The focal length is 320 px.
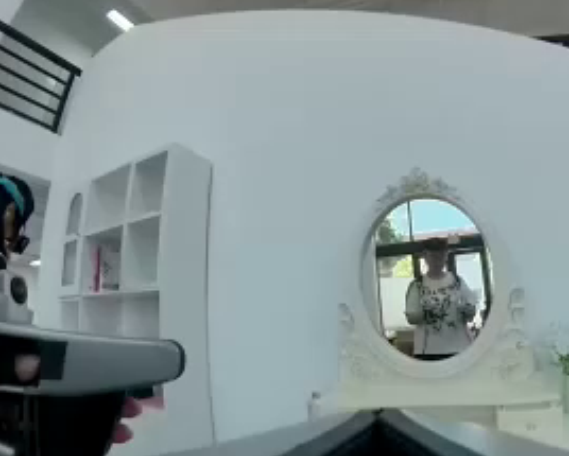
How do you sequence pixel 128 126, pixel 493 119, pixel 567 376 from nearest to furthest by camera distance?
pixel 567 376, pixel 493 119, pixel 128 126

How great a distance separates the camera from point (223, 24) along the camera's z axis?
1938 mm

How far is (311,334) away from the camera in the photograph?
3.807 feet

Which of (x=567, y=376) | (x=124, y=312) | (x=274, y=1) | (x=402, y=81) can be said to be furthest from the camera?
(x=274, y=1)

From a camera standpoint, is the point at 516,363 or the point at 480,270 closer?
the point at 516,363

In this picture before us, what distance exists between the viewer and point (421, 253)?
103.4 centimetres

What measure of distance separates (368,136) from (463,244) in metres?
0.572

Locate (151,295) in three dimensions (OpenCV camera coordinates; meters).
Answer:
(-0.605, 0.295, 1.450)

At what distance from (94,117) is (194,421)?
222.0 cm

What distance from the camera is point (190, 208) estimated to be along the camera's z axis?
148.8cm

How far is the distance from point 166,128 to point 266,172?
0.819 m

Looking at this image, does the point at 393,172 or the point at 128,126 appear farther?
the point at 128,126

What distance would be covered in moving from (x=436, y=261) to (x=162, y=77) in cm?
201.9

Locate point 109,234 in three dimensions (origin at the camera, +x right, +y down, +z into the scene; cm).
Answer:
(-89.2, 2.4, 162.7)

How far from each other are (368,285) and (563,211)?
0.745m

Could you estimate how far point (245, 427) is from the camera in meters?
1.237

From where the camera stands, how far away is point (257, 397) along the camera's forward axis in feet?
4.022

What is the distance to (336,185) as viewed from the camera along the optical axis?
1.244 metres

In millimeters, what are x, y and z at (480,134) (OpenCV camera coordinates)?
(701, -362, 1010)

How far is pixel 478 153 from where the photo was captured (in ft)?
3.272

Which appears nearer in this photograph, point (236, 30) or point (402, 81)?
point (402, 81)

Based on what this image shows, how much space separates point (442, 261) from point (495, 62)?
34.74 inches

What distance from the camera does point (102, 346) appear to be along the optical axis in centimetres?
15.7
